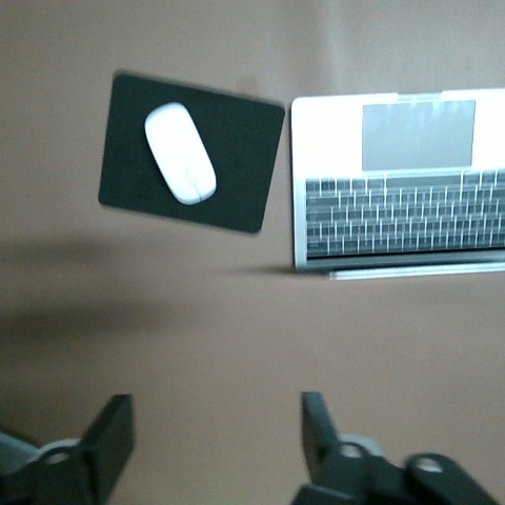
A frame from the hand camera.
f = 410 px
Along the approach axis only, how far from the fingertips to the white mouse?
(1) 319 mm (2) 527 mm (3) 192 mm (4) 873 mm
1
How far forward must the end effector still travel before its fingertips draw even with the laptop?
(1) 342 mm (2) 678 mm
1
The white mouse: left or right of the hand?
(1) left (2) right
1
Should the end effector go left or right so it's aligned with the laptop?
(1) right (2) left
1
